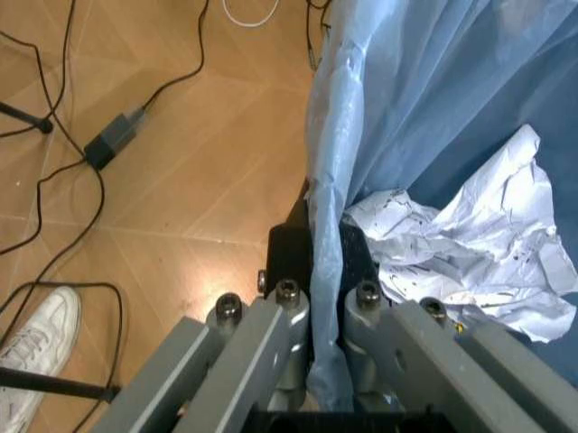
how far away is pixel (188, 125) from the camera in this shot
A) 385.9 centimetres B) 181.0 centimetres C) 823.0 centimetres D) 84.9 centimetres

D

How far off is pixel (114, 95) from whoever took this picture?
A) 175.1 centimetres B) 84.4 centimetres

B

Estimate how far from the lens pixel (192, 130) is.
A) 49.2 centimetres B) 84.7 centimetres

B

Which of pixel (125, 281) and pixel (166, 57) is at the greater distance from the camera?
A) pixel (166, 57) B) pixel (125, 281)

A

